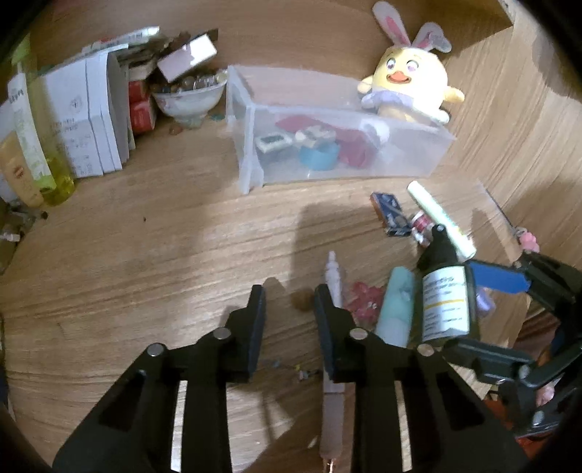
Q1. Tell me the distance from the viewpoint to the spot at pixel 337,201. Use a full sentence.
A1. From the viewpoint of this photo, the spot at pixel 337,201 is 197 mm away.

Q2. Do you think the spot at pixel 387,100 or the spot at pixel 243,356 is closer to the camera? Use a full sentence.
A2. Of the spot at pixel 387,100 and the spot at pixel 243,356, the one in front from the camera's view is the spot at pixel 243,356.

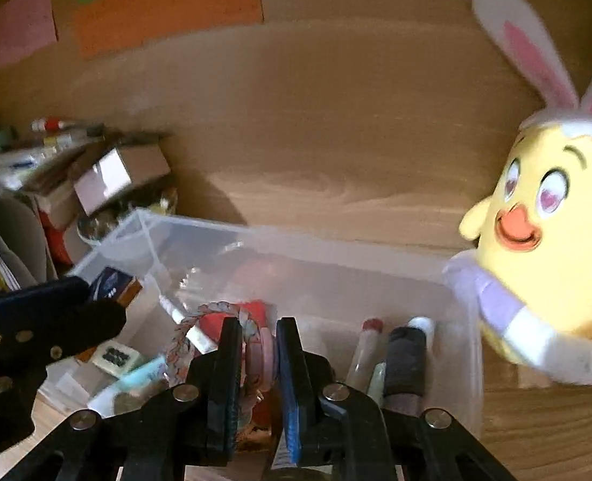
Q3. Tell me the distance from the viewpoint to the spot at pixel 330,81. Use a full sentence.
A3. From the viewpoint of this photo, the spot at pixel 330,81 is 252 mm away.

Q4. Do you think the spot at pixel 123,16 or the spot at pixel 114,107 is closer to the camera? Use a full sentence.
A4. Of the spot at pixel 123,16 and the spot at pixel 114,107, the one in front from the camera's view is the spot at pixel 123,16.

